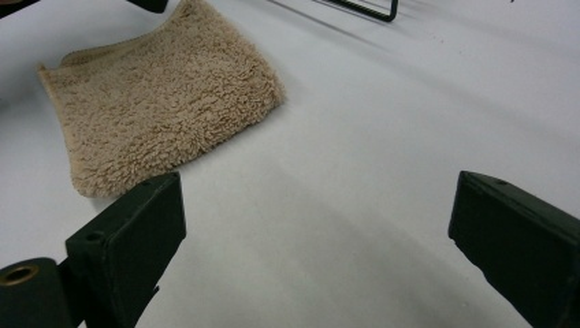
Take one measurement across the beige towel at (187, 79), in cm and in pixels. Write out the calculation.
Actual span: about 12.7 cm
Opposite edges: (65, 137), (255, 48)
Span in the image = sqrt((255 - 65)^2 + (137 - 48)^2) = 210 px
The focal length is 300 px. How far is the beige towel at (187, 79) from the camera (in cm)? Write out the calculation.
Distance from the camera = focal length * actual span / span in the image = 300 * 12.7 / 210 = 18.1 cm
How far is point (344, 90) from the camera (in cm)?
18.3
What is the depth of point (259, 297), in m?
0.126
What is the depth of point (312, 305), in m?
0.121
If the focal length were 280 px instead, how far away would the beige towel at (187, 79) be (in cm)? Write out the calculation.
Distance from the camera = focal length * actual span / span in the image = 280 * 12.7 / 210 = 16.9 cm
